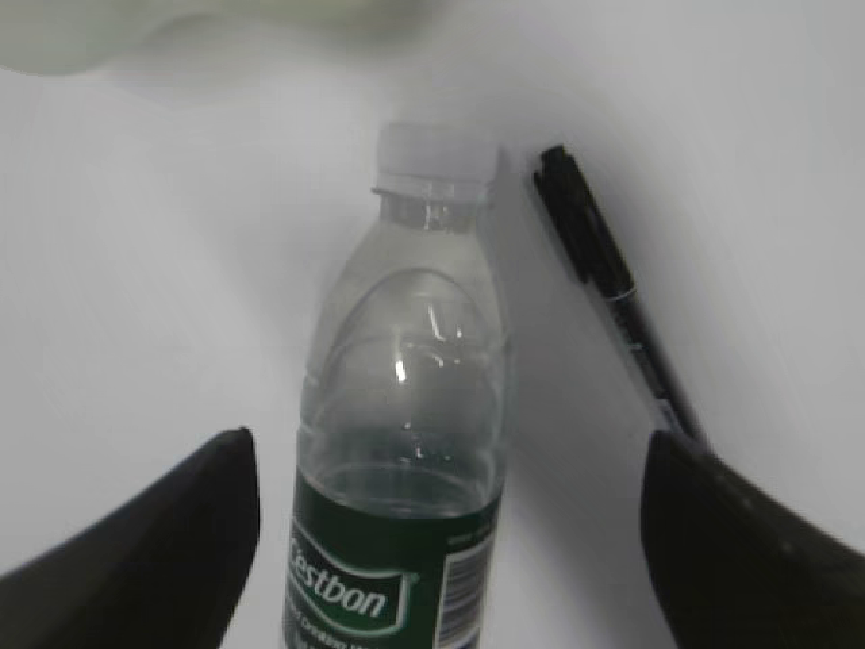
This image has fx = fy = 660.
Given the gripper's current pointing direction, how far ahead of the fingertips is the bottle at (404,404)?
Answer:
Around 4.7 centimetres.
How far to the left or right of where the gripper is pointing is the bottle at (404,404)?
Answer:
Left by 1.0 centimetres.
